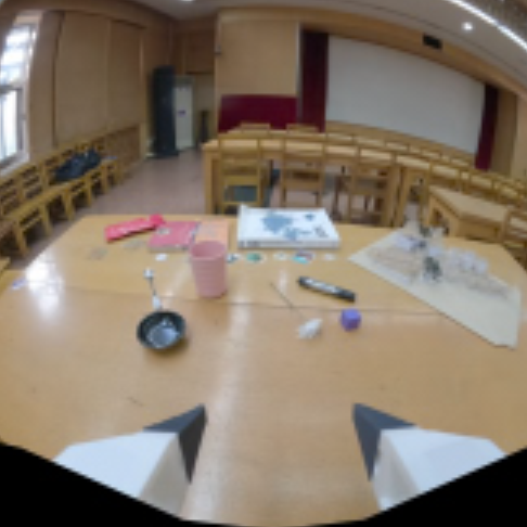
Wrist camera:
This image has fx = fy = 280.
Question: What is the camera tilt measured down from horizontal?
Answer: 33°

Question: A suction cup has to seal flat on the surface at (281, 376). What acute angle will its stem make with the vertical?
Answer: 0°

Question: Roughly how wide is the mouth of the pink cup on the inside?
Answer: 6.8 cm

